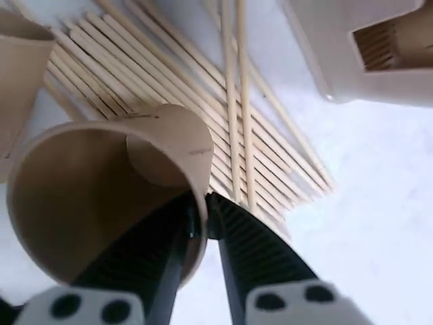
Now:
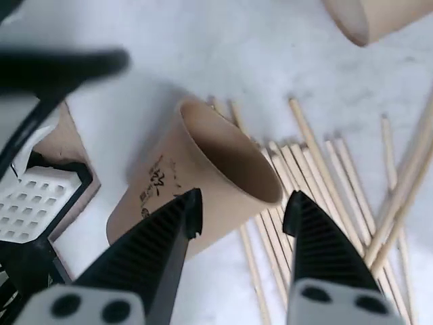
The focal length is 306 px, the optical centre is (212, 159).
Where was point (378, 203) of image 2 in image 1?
[216, 51]
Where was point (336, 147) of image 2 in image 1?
[140, 4]
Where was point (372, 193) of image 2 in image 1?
[204, 42]
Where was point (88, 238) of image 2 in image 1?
out of view
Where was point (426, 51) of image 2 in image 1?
out of view
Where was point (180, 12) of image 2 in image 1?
out of view
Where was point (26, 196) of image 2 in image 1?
out of view
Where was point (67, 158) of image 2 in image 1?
out of view
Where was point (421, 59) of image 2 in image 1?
out of view
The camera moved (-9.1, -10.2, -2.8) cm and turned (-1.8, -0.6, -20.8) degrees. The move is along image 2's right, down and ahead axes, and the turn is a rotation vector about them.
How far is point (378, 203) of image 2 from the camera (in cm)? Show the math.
Match in image 1: (216, 51)
Lens distortion: small
Corrected for the turn = (216, 51) rotated by (1.8, 0.6, 20.8) degrees = (260, 49)
Parallax in y = 49 − 203 = -154 px
Pixels from centre = 49 − 159 = -110 px
Depth = (focal length × move down − pixels from centre × move ahead) ÷ parallax = (306 × (-10.2) − (-110) × (-2.8)) ÷ (-154) = (-3121.2 − 308) ÷ (-154) = -3429.2 ÷ (-154) = 22.3 cm
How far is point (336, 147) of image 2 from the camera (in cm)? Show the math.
Match in image 1: (140, 4)
Lens distortion: small
Corrected for the turn = (140, 4) rotated by (1.8, 0.6, 20.8) degrees = (204, -23)
Parallax in y = -23 − 147 = -170 px
Pixels from centre = -23 − 159 = -182 px
Depth = (focal length × move down − pixels from centre × move ahead) ÷ parallax = (306 × (-10.2) − (-182) × (-2.8)) ÷ (-170) = (-3121.2 − 509.6) ÷ (-170) = -3630.8 ÷ (-170) = 21.4 cm
